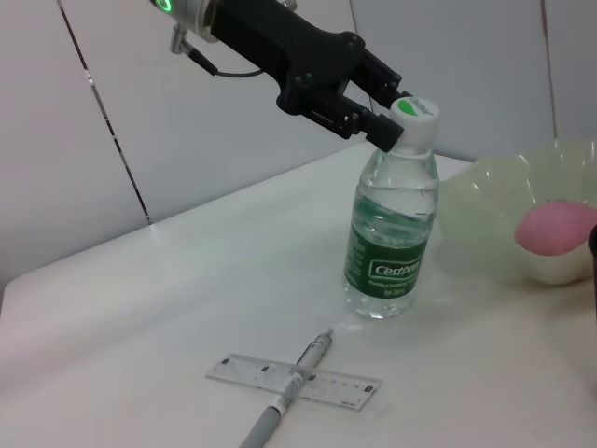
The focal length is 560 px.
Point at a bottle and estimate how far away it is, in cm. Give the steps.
Location: (396, 195)
Edges: (355, 199), (434, 217)
Apparent size = √((434 − 355)² + (217 − 199)²) = 81 px
True size ≈ 5.7 cm
Depth = focal length × true size / apparent size = 560 × 5.7 / 81 = 39.4 cm
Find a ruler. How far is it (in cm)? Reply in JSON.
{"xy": [326, 387], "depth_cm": 38.9}
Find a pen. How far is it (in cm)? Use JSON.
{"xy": [268, 422], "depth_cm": 36.9}
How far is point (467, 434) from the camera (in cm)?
32.8
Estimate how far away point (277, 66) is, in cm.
36.5
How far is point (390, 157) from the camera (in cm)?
37.9
